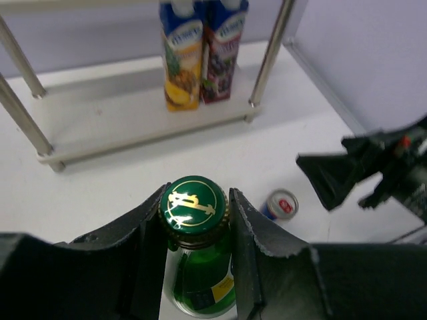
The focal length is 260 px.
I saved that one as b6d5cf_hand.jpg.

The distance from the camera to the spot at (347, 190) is 261 millimetres.
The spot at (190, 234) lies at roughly 109 millimetres from the camera.
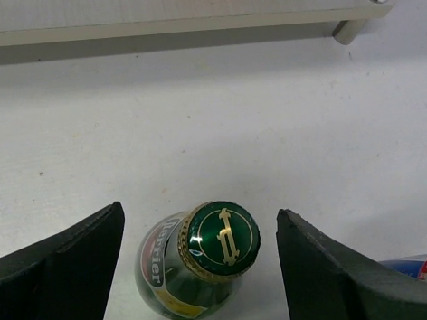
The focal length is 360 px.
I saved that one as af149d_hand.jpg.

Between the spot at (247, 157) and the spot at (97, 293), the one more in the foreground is the spot at (97, 293).
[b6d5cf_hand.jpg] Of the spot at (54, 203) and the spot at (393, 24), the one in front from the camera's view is the spot at (54, 203).
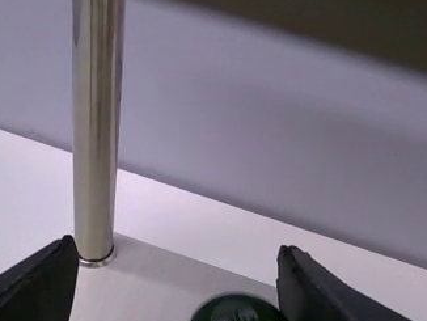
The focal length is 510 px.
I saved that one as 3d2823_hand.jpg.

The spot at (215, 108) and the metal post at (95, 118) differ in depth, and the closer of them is the metal post at (95, 118).
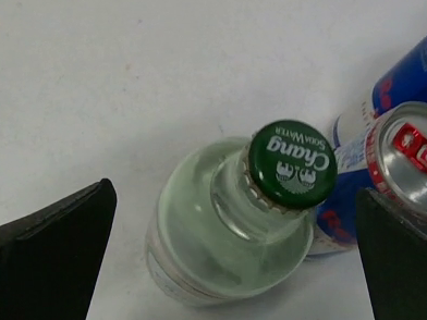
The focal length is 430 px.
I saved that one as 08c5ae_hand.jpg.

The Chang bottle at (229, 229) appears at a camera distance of 140 millimetres.
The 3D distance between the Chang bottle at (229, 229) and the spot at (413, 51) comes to 161 millimetres.
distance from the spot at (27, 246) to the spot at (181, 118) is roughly 211 millimetres
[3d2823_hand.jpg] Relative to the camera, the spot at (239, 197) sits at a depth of 461 millimetres.
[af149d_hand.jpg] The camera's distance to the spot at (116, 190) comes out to 304 millimetres.
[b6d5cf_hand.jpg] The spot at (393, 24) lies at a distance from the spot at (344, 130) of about 273 millimetres.
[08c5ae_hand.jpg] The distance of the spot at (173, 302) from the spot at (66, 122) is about 132 millimetres.
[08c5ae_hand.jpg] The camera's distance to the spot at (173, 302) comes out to 259 millimetres.
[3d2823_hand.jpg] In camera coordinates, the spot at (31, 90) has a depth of 458 millimetres.
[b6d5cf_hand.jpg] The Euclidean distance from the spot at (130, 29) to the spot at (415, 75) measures 710 millimetres.
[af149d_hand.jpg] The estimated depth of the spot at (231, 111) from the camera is 352 millimetres.
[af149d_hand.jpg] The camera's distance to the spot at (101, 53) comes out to 350 millimetres.
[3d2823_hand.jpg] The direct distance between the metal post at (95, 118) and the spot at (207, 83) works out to 156 millimetres.
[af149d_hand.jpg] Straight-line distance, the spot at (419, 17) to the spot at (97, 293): 500 millimetres.
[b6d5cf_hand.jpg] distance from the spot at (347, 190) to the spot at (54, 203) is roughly 519 millimetres
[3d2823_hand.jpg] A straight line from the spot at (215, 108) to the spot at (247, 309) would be 296 millimetres long.
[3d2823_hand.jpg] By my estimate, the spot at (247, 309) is 123 millimetres from the camera.
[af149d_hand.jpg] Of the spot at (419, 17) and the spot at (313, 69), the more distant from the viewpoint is the spot at (419, 17).
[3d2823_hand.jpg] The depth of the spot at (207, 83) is 396 millimetres.
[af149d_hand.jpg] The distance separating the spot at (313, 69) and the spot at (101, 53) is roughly 222 millimetres.
